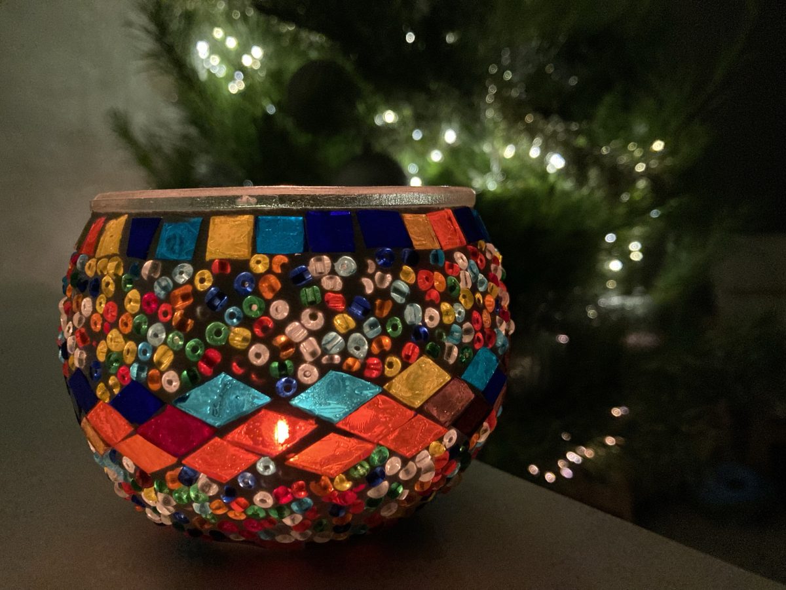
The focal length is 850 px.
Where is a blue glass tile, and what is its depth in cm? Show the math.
Position in the image: (221, 400)
Edge pixels: (173, 404), (268, 397)
Span in the image = √((268 − 173)² + (404 − 397)²) = 95 px
Physical span ≈ 2.0 cm
Distance = focal length × physical span ÷ span in the image = 850 × 2.0 ÷ 95 = 17.9 cm
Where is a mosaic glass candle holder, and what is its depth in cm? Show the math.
Position in the image: (284, 353)
Edge pixels: (61, 359), (507, 347)
Span in the image = √((507 − 61)² + (359 − 347)²) = 446 px
Physical span ≈ 9.8 cm
Distance = focal length × physical span ÷ span in the image = 850 × 9.8 ÷ 446 = 18.7 cm
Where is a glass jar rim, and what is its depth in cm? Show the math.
Position in the image: (282, 197)
Edge pixels: (90, 204), (474, 194)
Span in the image = √((474 − 90)² + (204 − 194)²) = 384 px
Physical span ≈ 8.5 cm
Distance = focal length × physical span ÷ span in the image = 850 × 8.5 ÷ 384 = 18.8 cm
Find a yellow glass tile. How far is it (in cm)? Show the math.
Position in the image: (417, 382)
Edge pixels: (392, 394), (443, 370)
Span in the image = √((443 − 392)² + (394 − 370)²) = 56 px
Physical span ≈ 1.3 cm
Distance = focal length × physical span ÷ span in the image = 850 × 1.3 ÷ 56 = 19.7 cm
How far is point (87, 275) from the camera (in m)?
0.199
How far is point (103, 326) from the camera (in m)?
0.192
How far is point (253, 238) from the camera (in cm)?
18.2
